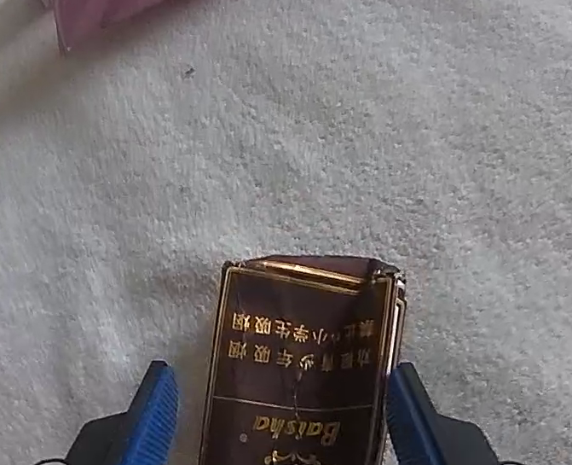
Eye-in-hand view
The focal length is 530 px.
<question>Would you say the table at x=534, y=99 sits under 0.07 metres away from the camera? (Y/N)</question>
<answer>N</answer>
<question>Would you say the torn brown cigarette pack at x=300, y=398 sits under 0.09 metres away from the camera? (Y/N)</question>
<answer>N</answer>
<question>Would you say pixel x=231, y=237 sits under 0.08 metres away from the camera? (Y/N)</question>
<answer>N</answer>
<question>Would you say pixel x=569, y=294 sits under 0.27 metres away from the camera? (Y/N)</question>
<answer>Y</answer>
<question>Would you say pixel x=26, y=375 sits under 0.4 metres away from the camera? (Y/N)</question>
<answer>Y</answer>
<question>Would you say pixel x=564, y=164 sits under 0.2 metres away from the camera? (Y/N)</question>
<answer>Y</answer>
